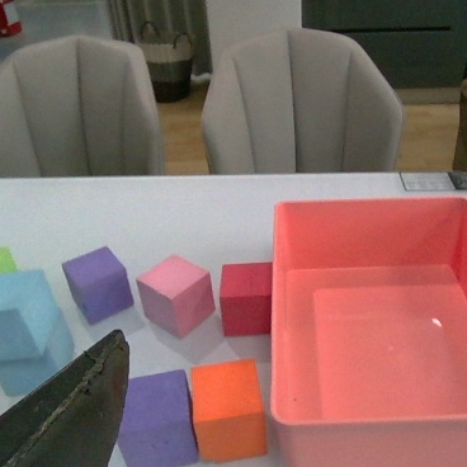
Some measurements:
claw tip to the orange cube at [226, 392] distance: 36.6 centimetres.
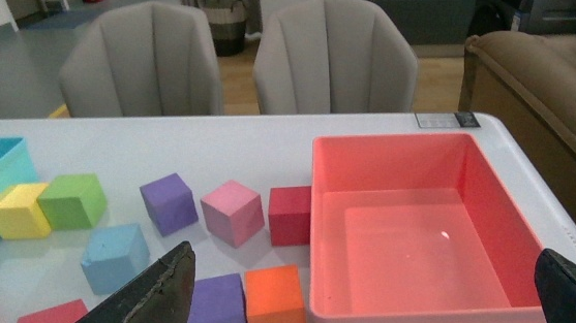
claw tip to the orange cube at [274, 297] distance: 36.1 centimetres.
